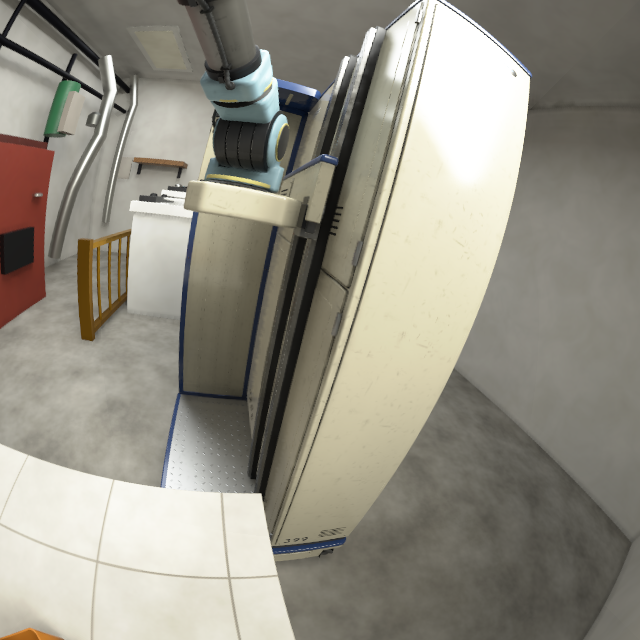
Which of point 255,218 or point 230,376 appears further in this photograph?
point 230,376

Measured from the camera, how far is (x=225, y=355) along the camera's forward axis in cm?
114.3

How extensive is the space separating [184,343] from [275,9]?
2.820m

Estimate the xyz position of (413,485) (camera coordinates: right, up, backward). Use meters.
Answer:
(0.463, -0.820, -1.159)

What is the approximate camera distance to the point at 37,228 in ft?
4.596

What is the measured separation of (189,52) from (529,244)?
14.302 ft

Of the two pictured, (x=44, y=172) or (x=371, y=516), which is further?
(x=44, y=172)

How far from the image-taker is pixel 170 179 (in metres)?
3.451

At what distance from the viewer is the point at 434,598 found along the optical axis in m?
0.587

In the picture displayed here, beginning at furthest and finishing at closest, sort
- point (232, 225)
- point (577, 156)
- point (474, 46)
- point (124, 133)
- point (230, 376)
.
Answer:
point (124, 133) > point (577, 156) > point (230, 376) > point (232, 225) > point (474, 46)

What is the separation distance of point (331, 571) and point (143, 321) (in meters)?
2.129

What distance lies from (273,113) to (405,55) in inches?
8.81

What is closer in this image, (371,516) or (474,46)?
(474,46)

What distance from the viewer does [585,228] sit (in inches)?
54.57

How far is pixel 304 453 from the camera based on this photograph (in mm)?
455

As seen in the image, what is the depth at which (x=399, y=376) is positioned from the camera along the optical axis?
0.434 m

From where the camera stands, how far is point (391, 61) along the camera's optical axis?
0.287m

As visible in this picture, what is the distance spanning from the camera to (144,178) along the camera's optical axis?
10.850ft

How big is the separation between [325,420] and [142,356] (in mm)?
1619

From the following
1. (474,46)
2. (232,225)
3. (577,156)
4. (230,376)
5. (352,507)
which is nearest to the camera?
(474,46)

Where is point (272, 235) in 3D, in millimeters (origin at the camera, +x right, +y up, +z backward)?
(-177, 316, -998)

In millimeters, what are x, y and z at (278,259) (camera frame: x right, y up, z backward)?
(-133, 194, -873)

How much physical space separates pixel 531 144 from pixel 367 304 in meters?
2.983
